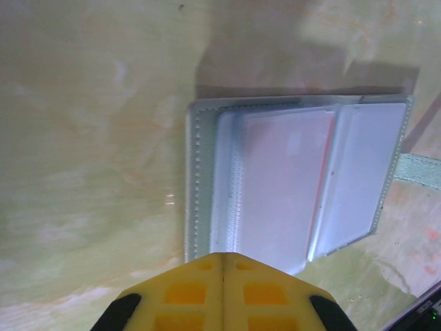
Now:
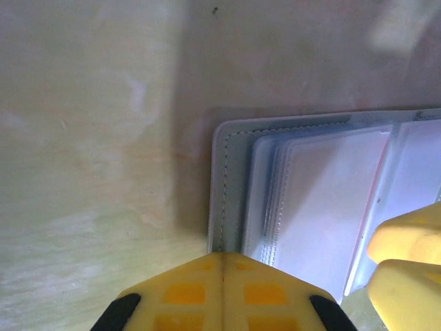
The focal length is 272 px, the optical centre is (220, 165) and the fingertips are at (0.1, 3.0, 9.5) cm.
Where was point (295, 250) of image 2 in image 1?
[258, 211]
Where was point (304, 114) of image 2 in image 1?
[261, 96]
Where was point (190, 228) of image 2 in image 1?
[167, 189]
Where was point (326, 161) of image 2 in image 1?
[280, 134]
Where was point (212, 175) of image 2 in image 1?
[184, 143]
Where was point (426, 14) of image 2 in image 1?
[361, 15]
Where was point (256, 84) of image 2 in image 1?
[219, 69]
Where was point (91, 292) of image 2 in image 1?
[82, 241]
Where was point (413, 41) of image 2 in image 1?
[353, 37]
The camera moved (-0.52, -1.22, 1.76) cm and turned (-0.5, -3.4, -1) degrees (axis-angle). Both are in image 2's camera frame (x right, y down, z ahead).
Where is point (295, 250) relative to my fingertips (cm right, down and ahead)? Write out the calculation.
Same point in image 1: (258, 211)
Lens distortion: small
With the camera's turn undone = (258, 211) rotated by (0.5, 3.4, 1) degrees = (274, 210)
Shift in y = 210 - 250 = -40 px
Pixels from centre = 210 - 165 = 45 px
Depth = (focal length * move down - pixels from centre * move ahead) / shift = (272 * (-1.22) - 45 * 1.76) / (-40) = (-331.84 - 79.2) / (-40) = -411.04 / (-40) = 10.3 cm
Right of the camera = (x - centre x) * depth / focal length = (295 - 220) * 10.3 / 272 = 2.8 cm
Down from the camera = (y - centre y) * depth / focal length = (250 - 165) * 10.3 / 272 = 3.2 cm
Offset = (right, down, depth) - fingertips = (2.8, 3.2, 10.3) - (0.1, 3.0, 9.5) = (2.7, 0.2, 0.8) cm
Between the fingers? maybe
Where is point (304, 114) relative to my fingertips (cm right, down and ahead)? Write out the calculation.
Same point in image 1: (261, 96)
Lens distortion: small
With the camera's turn undone = (261, 96) rotated by (0.5, 3.4, 1) degrees = (279, 94)
Shift in x = 279 - 304 = -25 px
Pixels from centre = 279 - 220 = 59 px
Depth = (focal length * move right - pixels from centre * move ahead) / shift = (272 * (-0.52) - 59 * 1.76) / (-25) = (-141.44 - 103.84) / (-25) = -245.28 / (-25) = 9.8 cm
Right of the camera = (x - centre x) * depth / focal length = (304 - 220) * 9.8 / 272 = 3.0 cm
Down from the camera = (y - centre y) * depth / focal length = (114 - 165) * 9.8 / 272 = -1.8 cm
Offset = (right, down, depth) - fingertips = (3.0, -1.8, 9.8) - (0.1, 3.0, 9.5) = (2.9, -4.8, 0.3) cm
Between the fingers? no
